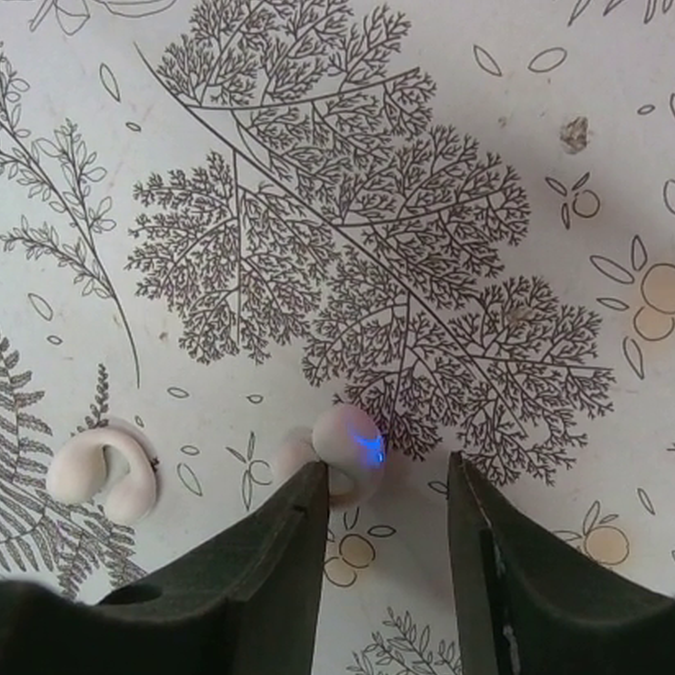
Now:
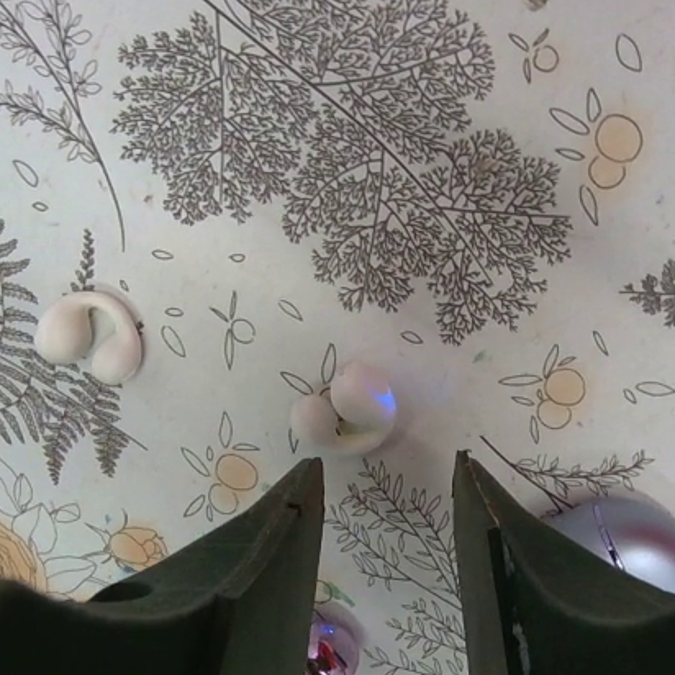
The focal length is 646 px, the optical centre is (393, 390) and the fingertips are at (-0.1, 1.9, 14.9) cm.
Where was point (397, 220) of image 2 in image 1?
[424, 367]
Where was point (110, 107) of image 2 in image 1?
[125, 243]
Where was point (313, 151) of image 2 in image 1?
[335, 293]
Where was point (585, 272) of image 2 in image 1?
[629, 427]
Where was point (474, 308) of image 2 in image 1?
[507, 461]
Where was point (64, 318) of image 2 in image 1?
[77, 459]
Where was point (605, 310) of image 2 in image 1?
[651, 467]
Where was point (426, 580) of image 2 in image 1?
out of view
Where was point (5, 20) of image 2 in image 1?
[21, 157]
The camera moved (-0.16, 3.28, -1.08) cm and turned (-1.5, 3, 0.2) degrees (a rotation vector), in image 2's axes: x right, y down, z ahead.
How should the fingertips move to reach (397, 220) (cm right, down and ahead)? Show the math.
In image 1: (424, 367)
Lens distortion: small
Without the rotation = (424, 367) rotated by (1.5, -3, -0.2) degrees = (390, 350)
Shift in y = 350 - 220 = 130 px
Pixels from centre = 350 - 390 = -40 px
Depth = (focal length × move down - pixels from centre × move ahead) / shift = (646 × 3.28 - (-40) × (-1.08)) / 130 = (2118.88 - 43.2) / 130 = 2075.68 / 130 = 16.0 cm
Right of the camera = (x - centre x) × depth / focal length = (397 - 393) × 16.0 / 646 = 0.1 cm
Down from the camera = (y - centre y) × depth / focal length = (220 - 390) × 16.0 / 646 = -4.2 cm
Offset = (right, down, depth) - fingertips = (0.1, -4.2, 16.0) - (-0.1, 1.9, 14.9) = (0.2, -6.1, 1.1) cm
Would closing now pinch that exact spot? no
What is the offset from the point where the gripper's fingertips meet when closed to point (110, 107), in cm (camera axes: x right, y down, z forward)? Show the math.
In image 1: (125, 243)
Lens distortion: small
Without the rotation = (125, 243) rotated by (1.5, -3, -0.2) degrees = (82, 222)
Shift in y = 222 - 107 = 115 px
Pixels from centre = 222 - 390 = -168 px
Depth = (focal length × move down - pixels from centre × move ahead) / shift = (646 × 3.28 - (-168) × (-1.08)) / 115 = (2118.88 - 181.44) / 115 = 1937.44 / 115 = 16.8 cm
Right of the camera = (x - centre x) × depth / focal length = (110 - 393) × 16.8 / 646 = -7.4 cm
Down from the camera = (y - centre y) × depth / focal length = (107 - 390) × 16.8 / 646 = -7.4 cm
Offset = (right, down, depth) - fingertips = (-7.4, -7.4, 16.8) - (-0.1, 1.9, 14.9) = (-7.3, -9.3, 1.9) cm
Would closing now pinch that exact spot? no
